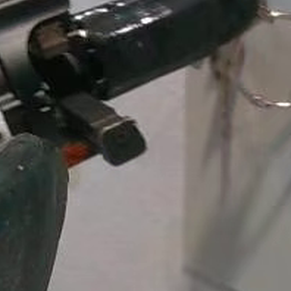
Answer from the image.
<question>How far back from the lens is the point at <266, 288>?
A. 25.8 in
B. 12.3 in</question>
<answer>B</answer>
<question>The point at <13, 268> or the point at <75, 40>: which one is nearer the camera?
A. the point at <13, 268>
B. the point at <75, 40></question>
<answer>A</answer>
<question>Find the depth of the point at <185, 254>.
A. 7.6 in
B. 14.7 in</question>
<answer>B</answer>
